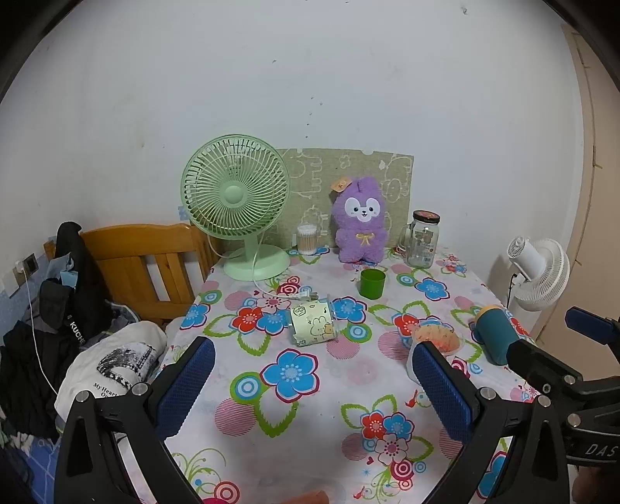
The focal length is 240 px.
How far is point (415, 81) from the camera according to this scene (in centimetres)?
46.2

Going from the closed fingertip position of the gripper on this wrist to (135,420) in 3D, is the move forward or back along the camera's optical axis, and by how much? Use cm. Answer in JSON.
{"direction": "back", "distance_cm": 8.4}

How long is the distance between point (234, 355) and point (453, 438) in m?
0.35

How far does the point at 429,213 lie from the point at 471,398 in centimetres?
58.3

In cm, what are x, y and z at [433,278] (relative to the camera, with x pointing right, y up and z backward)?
(30.3, -2.0, -54.1)

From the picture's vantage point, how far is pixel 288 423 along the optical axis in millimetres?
254

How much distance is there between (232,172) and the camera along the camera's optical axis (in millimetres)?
392

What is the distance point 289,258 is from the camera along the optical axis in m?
0.63

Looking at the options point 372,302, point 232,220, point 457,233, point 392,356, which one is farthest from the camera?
point 457,233

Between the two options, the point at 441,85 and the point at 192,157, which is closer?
the point at 192,157

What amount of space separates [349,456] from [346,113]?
69.7 cm

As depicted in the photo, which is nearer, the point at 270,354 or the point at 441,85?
the point at 270,354

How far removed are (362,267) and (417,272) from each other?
0.15 meters

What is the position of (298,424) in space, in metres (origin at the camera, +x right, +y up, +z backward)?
(-0.017, -0.191, -0.253)

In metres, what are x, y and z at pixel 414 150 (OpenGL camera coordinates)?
(0.288, 0.342, -0.570)

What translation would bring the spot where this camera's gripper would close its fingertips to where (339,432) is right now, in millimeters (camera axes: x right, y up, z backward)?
(33, -161, -110)

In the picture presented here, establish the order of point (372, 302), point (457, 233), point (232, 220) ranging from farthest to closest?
point (457, 233), point (372, 302), point (232, 220)

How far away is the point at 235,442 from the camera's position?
0.22m

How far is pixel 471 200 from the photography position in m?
0.64

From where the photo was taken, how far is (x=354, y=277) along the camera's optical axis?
553 millimetres

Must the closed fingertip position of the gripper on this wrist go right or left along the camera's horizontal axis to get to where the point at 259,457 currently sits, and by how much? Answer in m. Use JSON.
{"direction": "left", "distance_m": 0.061}

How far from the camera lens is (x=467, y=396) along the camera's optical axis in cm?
6.3

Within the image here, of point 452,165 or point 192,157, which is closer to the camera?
point 192,157

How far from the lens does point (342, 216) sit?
58.8 centimetres

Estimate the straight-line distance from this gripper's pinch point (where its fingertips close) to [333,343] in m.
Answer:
0.26

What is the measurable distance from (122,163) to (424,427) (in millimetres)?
956

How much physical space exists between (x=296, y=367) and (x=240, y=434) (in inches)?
5.20
